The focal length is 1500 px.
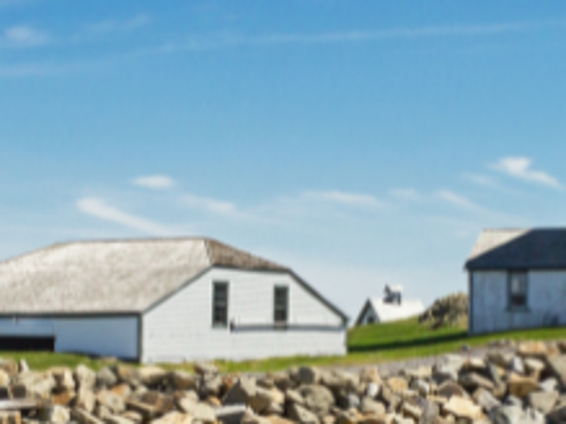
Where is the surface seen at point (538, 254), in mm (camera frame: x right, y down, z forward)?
(7186, 1207, 41698)

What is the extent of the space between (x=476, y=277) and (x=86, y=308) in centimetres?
1333

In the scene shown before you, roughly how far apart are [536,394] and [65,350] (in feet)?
40.3

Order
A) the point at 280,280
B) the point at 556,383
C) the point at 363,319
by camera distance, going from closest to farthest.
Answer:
the point at 556,383 < the point at 280,280 < the point at 363,319

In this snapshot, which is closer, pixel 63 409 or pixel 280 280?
pixel 63 409

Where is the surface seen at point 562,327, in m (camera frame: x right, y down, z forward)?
(7.56, 3.12, 40.21)

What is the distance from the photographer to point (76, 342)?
3353 centimetres

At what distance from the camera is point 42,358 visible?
30.7 metres

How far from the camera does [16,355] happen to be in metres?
32.1

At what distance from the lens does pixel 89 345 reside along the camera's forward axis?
109ft

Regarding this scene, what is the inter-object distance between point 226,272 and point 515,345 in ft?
24.8

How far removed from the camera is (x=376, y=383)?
82.4 ft

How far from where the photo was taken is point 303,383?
24.3 meters

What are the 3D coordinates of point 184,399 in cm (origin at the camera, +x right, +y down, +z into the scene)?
(-144, 279, 2280)

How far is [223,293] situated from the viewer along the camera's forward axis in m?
35.1

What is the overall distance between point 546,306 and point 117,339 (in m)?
13.6

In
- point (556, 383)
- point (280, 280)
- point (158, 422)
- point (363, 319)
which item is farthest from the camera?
point (363, 319)

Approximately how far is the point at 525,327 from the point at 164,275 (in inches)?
470

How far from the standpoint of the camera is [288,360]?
33928 mm

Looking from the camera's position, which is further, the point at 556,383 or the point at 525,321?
the point at 525,321

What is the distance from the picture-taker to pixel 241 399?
906 inches

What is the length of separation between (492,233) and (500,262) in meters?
1.89
